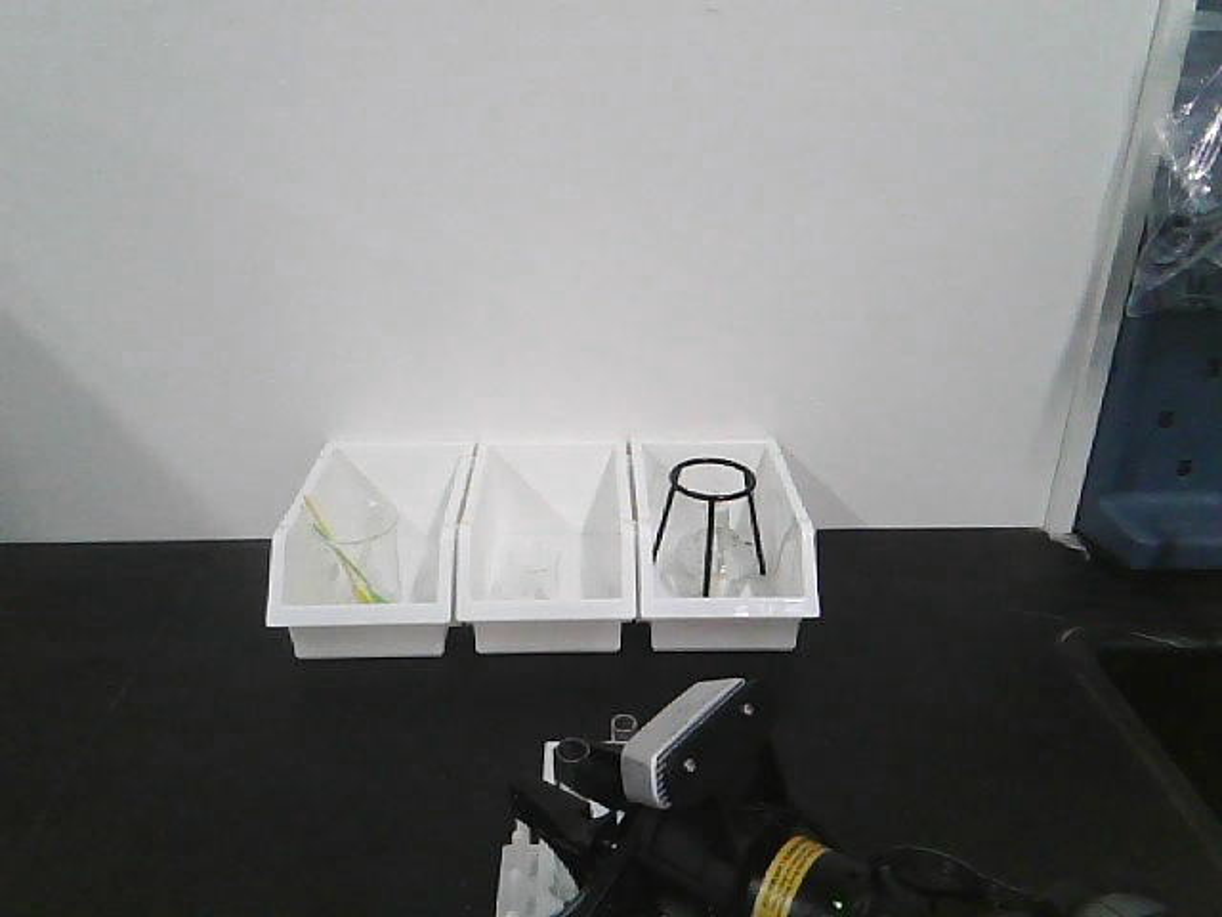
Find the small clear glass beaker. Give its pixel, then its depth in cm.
(533, 583), 92.2 cm
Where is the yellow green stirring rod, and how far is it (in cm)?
(367, 593), 89.9 cm
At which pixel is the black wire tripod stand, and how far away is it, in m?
(674, 476), 0.988 m
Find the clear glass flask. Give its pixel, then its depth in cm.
(734, 566), 91.7 cm
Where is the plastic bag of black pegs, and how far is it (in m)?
(1177, 260), 0.835 m
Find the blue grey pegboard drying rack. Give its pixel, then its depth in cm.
(1152, 497), 99.3 cm
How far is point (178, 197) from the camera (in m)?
0.881
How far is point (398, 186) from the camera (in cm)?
87.9
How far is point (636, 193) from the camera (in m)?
0.885
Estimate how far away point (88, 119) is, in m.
0.842
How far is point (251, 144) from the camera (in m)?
0.864
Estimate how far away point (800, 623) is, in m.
0.814
